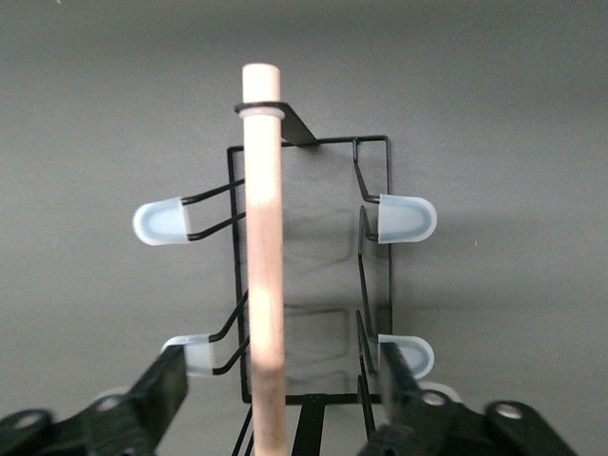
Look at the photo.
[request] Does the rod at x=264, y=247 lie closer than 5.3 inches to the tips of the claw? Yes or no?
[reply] Yes.
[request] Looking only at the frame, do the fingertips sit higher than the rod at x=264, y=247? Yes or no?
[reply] No.
